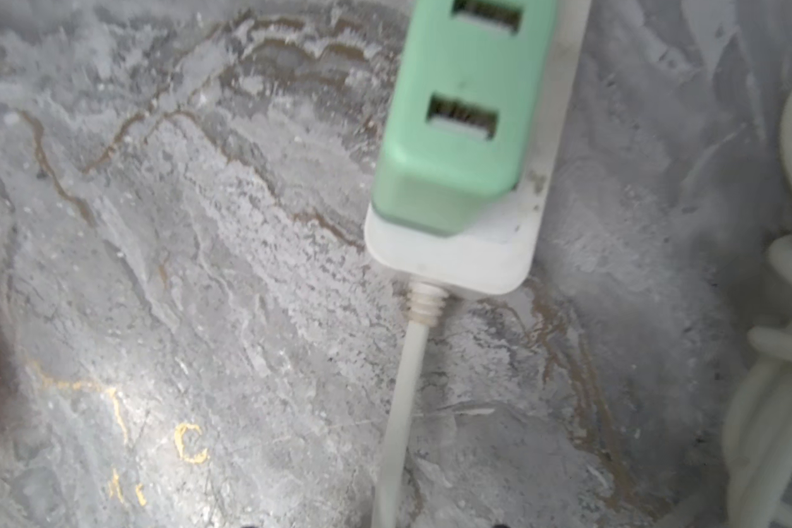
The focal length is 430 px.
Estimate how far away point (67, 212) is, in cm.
14.6
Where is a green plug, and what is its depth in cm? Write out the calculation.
Position in the image: (482, 23)
Edges: (397, 77), (535, 108)
Apparent span = sqrt((535 - 397)^2 + (108 - 77)^2) = 141 px
True span: about 2.5 cm
Depth = focal length * true span / apparent span = 430 * 2.5 / 141 = 7.6 cm
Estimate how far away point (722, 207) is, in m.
0.152
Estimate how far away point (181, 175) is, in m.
0.147
